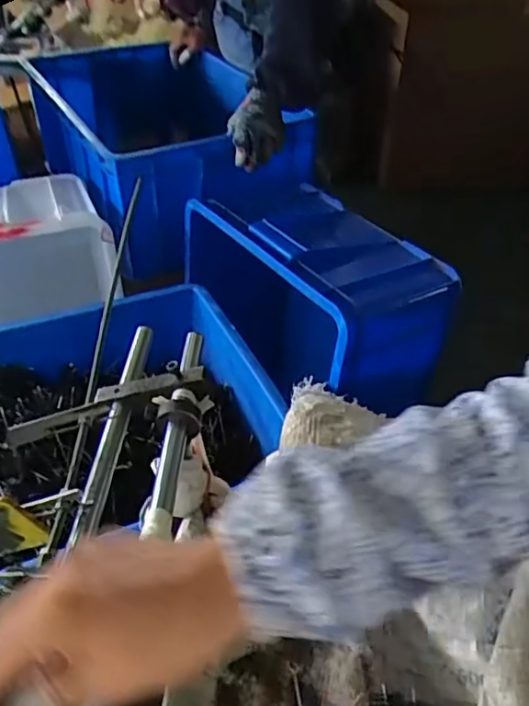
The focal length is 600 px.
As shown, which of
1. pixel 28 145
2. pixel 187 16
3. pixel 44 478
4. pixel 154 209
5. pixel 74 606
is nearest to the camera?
pixel 74 606

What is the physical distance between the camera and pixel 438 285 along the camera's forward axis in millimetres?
872

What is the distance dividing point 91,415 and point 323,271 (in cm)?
46.4

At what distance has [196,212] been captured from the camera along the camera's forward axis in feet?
3.150

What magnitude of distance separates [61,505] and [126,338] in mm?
563

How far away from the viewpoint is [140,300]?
2.994 feet

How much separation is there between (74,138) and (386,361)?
25.70 inches

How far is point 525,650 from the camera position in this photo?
40.9 centimetres

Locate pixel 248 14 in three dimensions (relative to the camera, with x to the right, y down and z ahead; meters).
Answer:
(-0.028, -0.590, 1.048)

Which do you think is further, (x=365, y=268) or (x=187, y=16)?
(x=187, y=16)

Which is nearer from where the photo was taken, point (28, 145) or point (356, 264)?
point (356, 264)

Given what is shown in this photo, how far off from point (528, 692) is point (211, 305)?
63.0 cm

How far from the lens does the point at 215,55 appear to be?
4.010 ft

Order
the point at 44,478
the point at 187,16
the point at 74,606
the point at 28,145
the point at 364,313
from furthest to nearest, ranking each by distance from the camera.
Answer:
the point at 28,145, the point at 187,16, the point at 364,313, the point at 44,478, the point at 74,606

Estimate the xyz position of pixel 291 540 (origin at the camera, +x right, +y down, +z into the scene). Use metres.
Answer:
(0.011, 0.079, 0.255)

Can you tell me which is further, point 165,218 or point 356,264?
point 165,218

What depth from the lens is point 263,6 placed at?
102.3cm

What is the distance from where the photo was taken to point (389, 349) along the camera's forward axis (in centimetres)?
82.4

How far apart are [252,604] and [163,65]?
1241mm

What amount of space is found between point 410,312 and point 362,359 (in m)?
0.110

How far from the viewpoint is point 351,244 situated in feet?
2.959

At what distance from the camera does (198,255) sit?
3.324ft

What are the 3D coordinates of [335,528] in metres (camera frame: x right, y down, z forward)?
(0.030, 0.074, 0.256)
